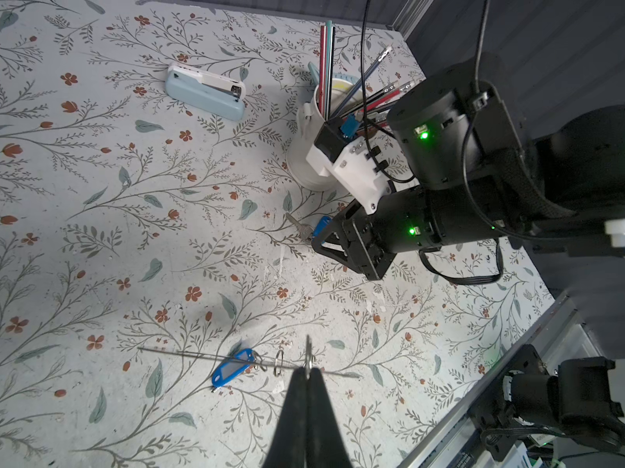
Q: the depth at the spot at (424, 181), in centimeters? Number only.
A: 20.1
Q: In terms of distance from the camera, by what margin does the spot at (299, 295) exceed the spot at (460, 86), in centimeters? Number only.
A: 17.9
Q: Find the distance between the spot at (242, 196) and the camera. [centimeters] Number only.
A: 35.7
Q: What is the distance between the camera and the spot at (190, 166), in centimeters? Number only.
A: 34.1
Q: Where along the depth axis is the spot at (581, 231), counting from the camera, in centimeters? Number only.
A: 16.7
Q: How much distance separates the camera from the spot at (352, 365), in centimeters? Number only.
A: 34.2
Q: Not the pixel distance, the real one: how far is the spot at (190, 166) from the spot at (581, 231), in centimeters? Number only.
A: 37.9
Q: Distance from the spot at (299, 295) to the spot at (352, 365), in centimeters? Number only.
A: 10.8
